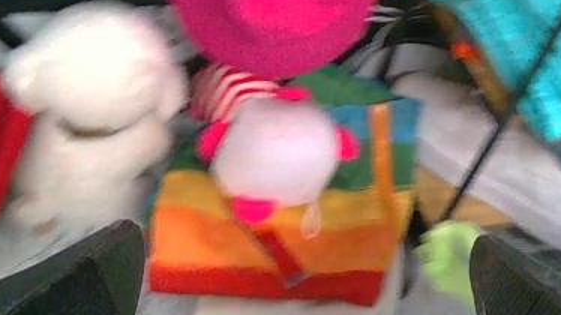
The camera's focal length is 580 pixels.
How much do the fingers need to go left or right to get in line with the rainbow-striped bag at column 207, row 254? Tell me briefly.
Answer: About 3.8 inches left.
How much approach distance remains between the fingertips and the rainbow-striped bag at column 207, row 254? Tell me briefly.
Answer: Estimated 7.5 inches.
